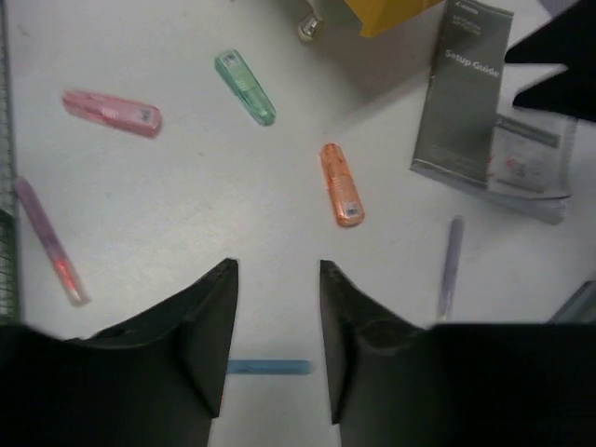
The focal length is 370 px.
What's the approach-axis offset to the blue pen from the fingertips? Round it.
2 cm
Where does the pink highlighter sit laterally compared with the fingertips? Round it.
Left: 16 cm
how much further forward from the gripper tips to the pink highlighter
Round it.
21 cm
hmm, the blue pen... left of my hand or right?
Left
